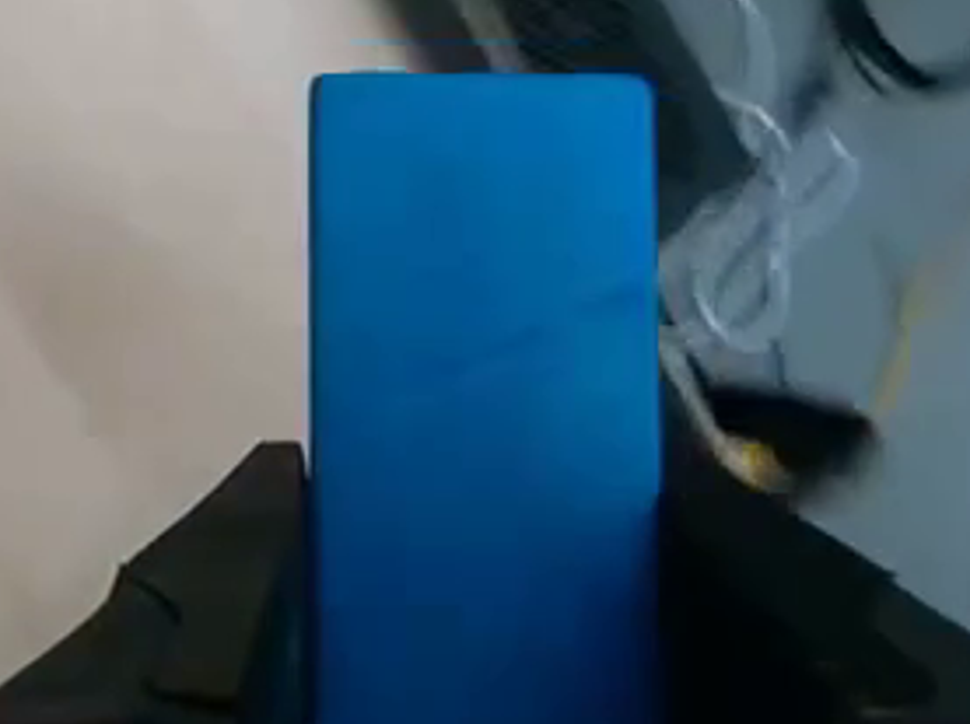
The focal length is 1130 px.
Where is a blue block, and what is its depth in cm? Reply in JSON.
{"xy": [485, 424], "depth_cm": 8.8}
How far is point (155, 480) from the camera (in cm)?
37.2
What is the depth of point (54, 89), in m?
0.355
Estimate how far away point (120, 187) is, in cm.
36.3
